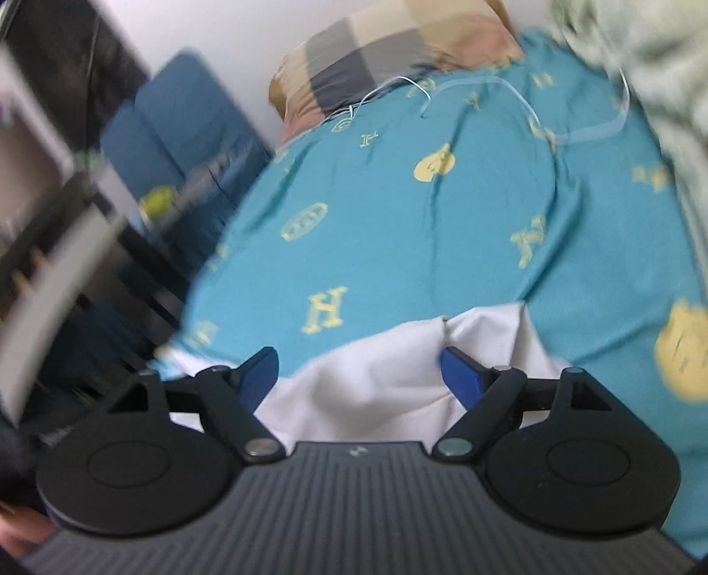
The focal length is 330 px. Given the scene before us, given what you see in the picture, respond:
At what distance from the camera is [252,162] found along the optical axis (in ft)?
3.509

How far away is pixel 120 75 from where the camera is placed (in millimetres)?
1083

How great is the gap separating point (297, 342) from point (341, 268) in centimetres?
9.3

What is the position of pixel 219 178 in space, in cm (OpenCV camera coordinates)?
(-45.5, -31.2, 96.4)

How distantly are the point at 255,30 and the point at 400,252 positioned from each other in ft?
3.728

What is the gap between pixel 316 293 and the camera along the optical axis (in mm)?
337

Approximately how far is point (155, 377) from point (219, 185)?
0.989 m

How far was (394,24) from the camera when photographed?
722 mm

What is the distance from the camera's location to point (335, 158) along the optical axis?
22.71 inches

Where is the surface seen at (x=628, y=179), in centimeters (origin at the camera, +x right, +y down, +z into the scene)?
(26.7, -9.6, 23.8)

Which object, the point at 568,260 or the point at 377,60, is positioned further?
the point at 377,60

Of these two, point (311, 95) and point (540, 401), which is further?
point (311, 95)

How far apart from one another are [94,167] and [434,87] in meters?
1.804

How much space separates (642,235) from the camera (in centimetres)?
20.1

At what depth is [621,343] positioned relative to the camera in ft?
0.533

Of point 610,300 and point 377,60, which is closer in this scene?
point 610,300

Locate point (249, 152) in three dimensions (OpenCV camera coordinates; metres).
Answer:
(-0.396, -0.439, 1.074)

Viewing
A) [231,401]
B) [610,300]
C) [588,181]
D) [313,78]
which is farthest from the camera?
[313,78]

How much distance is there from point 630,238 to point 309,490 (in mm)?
293

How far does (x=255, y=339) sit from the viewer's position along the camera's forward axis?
338mm

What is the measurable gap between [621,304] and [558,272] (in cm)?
5.8

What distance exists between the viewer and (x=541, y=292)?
0.714 ft

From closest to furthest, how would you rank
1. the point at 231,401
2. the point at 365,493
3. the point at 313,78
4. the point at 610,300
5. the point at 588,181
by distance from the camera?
the point at 365,493 < the point at 231,401 < the point at 610,300 < the point at 588,181 < the point at 313,78
